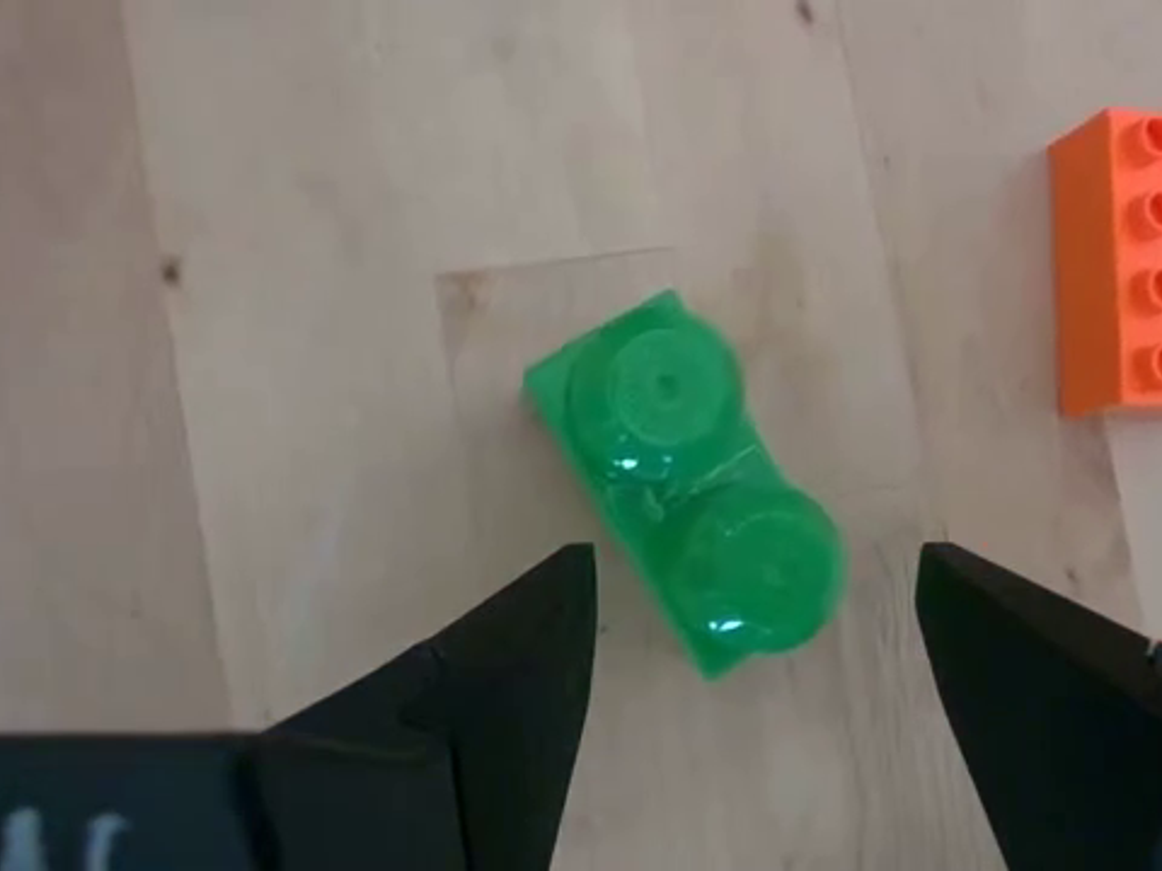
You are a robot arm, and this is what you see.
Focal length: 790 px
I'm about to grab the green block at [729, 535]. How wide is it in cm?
3
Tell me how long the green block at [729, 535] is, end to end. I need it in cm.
6
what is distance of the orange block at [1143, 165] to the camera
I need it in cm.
16
